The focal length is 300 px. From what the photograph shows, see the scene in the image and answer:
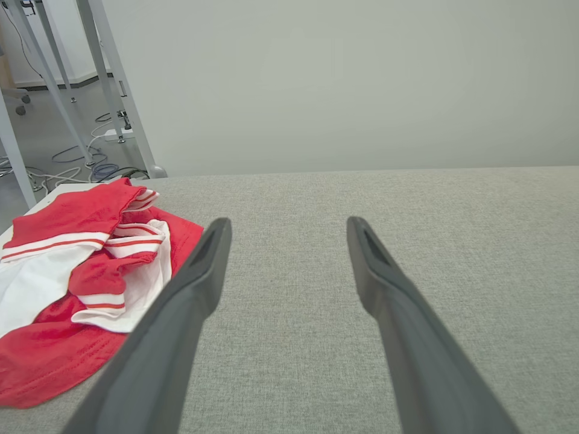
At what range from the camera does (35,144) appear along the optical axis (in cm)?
151.4

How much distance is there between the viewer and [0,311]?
243 mm

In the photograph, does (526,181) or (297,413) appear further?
(526,181)

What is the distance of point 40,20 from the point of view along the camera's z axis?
1.86 m

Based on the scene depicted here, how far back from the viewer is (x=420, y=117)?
2.039ft

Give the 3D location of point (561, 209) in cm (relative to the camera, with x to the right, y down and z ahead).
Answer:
(32.8, -0.9, 35.7)

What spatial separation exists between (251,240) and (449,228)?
21.8cm

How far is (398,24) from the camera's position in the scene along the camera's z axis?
51.6 centimetres

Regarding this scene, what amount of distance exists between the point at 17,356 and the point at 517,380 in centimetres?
35.4

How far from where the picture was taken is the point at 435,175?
44.4 cm

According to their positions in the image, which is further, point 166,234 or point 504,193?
point 504,193

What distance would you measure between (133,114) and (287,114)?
1.174ft

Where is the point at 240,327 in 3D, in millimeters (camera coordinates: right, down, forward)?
(-41, 92, 245)

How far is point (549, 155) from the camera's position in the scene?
65.3cm

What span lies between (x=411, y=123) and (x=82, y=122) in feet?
6.46

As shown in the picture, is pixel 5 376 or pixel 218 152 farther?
pixel 218 152

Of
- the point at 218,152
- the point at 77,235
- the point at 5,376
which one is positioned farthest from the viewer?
the point at 218,152

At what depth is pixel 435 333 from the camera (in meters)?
0.07

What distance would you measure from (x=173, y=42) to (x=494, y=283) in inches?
25.32

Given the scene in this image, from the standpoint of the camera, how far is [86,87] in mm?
2493

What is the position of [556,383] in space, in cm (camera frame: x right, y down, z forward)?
(18.5, 11.6, 20.5)

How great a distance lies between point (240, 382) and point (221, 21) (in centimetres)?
58.4

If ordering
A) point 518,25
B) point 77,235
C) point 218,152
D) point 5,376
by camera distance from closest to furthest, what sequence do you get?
point 5,376, point 77,235, point 518,25, point 218,152
